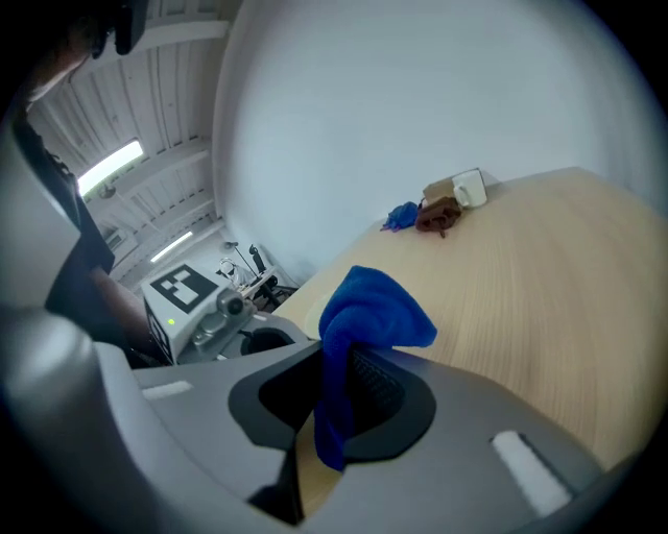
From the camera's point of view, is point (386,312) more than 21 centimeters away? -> no
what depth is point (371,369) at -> 7.5 centimeters
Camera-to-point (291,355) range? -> 7.7 centimeters
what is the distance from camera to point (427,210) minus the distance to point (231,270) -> -116.5 centimeters
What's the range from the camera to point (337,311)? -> 10.6 centimeters
